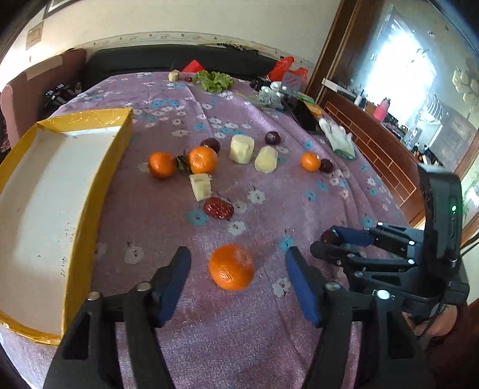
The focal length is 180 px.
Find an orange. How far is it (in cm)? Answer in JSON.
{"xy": [232, 268], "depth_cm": 12.5}
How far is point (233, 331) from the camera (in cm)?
11.6
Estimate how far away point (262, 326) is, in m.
0.124
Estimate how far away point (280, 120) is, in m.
0.414
